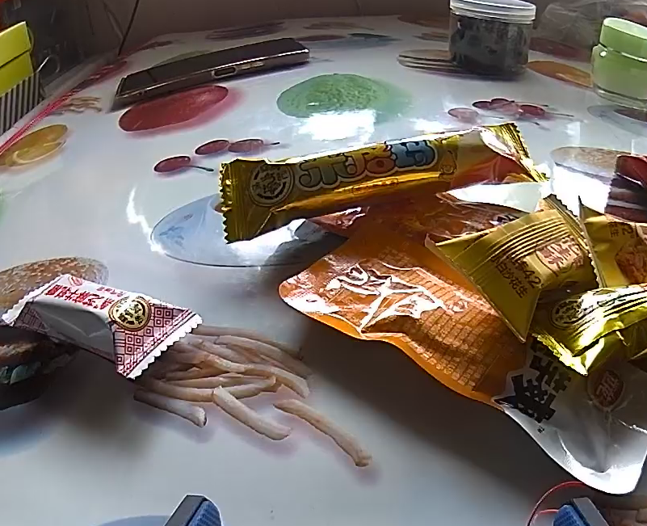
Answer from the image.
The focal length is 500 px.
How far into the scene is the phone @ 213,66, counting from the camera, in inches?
15.2 inches
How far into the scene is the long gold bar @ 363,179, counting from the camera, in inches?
7.3 inches
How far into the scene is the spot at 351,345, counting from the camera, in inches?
6.1 inches
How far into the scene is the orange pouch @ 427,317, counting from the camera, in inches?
5.8 inches
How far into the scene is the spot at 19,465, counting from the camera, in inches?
5.1 inches
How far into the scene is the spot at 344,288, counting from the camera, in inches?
6.5 inches
